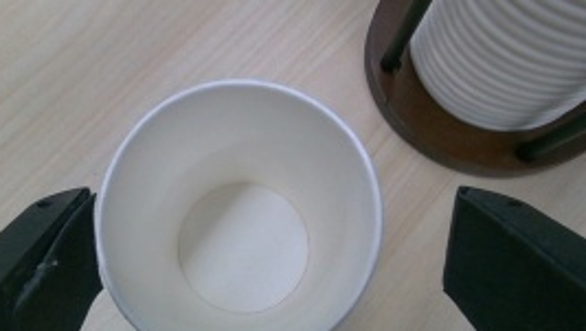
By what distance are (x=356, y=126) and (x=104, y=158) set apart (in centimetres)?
11.1

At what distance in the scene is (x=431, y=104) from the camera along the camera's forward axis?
0.209 meters

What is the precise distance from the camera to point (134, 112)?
0.207 metres

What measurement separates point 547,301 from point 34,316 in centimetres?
7.6

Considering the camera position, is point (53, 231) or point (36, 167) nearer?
point (53, 231)

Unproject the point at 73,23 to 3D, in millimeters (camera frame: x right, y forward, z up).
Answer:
(-105, 217, 68)

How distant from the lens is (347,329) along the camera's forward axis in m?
0.191

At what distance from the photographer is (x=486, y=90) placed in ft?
0.597

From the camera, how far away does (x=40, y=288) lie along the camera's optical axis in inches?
2.70

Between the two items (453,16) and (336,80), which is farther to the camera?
(336,80)

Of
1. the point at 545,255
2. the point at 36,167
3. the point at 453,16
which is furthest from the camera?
the point at 36,167

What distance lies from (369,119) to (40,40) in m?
0.157

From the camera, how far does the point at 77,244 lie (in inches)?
3.33

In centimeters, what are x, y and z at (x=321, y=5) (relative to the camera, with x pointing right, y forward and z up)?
(1.2, 23.0, 7.5)

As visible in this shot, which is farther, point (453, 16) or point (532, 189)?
point (532, 189)

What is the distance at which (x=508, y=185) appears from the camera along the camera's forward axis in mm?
213

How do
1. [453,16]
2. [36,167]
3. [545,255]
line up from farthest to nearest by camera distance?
[36,167] → [453,16] → [545,255]

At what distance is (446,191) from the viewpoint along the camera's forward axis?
0.210 metres

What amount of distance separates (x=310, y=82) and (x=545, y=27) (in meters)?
0.097

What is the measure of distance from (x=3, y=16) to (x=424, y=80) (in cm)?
19.7

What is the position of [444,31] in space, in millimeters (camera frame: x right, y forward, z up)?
(52, 179, 47)

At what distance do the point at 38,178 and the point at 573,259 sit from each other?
194mm

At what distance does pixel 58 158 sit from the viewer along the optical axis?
19.8 cm
